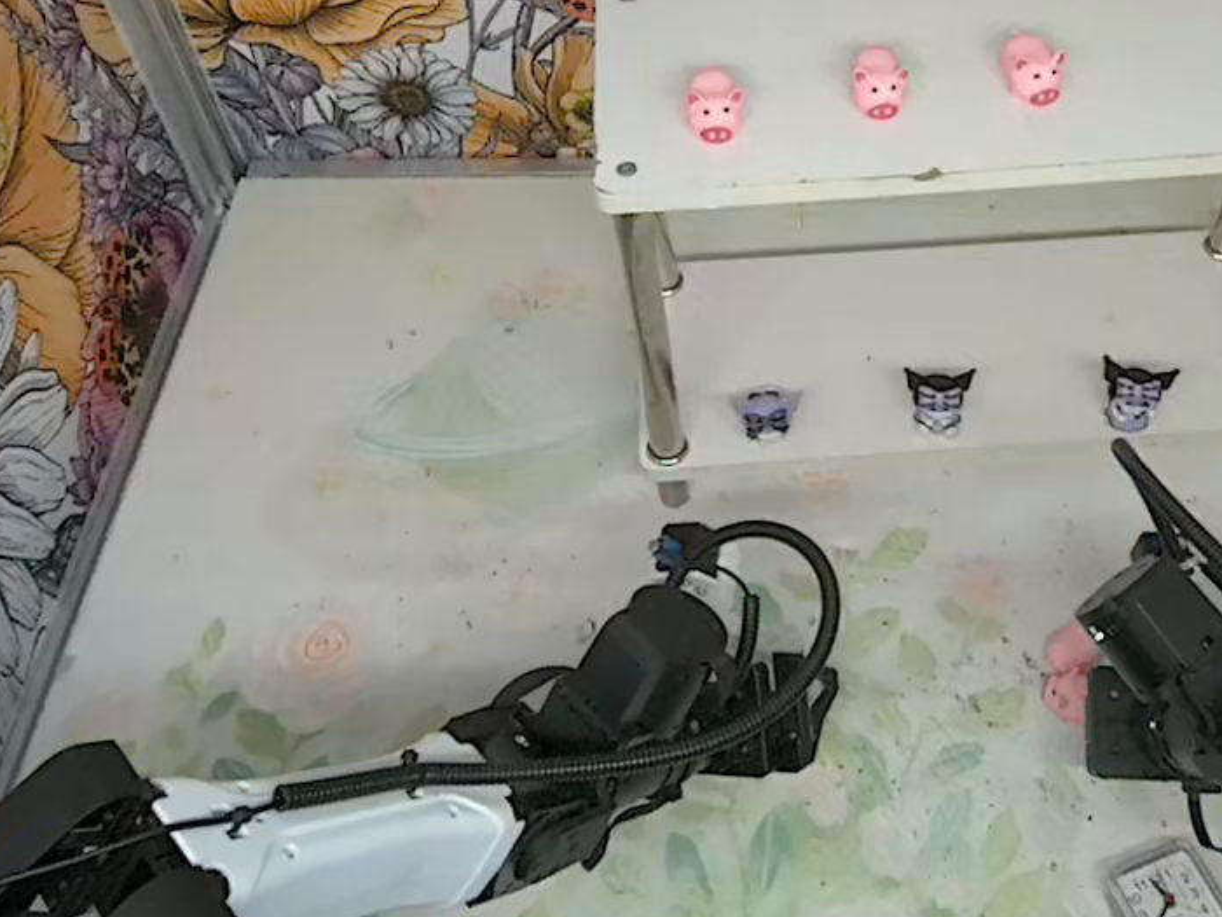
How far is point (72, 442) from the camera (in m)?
1.020
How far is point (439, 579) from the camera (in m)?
0.966
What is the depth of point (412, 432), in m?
1.040
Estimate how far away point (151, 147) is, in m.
1.150
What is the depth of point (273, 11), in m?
1.122
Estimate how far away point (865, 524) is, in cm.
99.6
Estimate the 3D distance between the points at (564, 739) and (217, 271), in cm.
63.7
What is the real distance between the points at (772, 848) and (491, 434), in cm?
38.2
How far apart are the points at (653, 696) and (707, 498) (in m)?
0.324
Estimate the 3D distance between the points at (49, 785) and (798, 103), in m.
0.496
